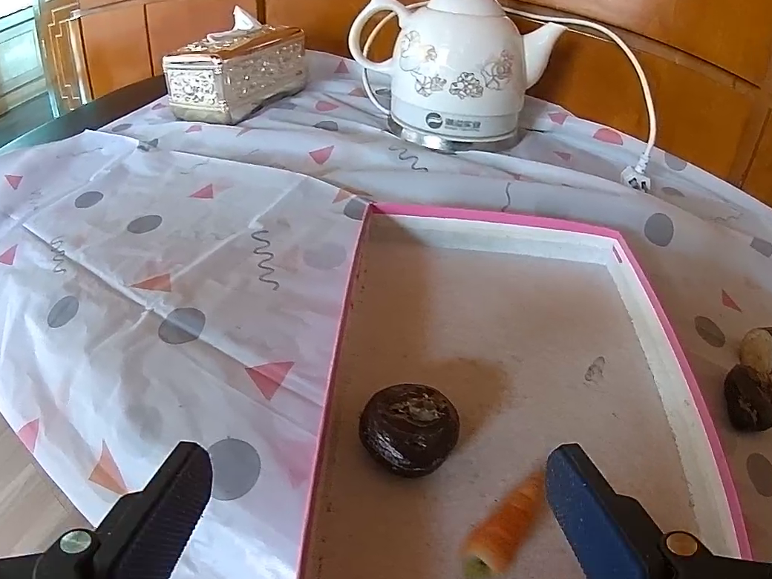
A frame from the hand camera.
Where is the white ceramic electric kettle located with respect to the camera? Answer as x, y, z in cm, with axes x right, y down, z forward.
(8.1, -24.2, 38.7)
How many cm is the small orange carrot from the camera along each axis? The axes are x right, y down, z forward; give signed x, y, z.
(4.5, 9.3, 16.3)
